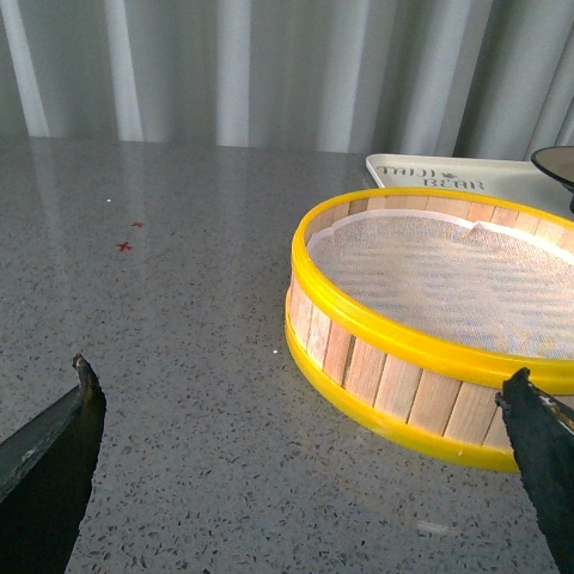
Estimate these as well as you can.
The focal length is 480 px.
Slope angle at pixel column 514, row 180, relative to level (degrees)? 4
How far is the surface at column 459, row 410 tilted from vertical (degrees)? 1
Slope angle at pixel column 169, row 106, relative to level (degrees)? 88
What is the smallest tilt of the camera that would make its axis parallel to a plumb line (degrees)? 60
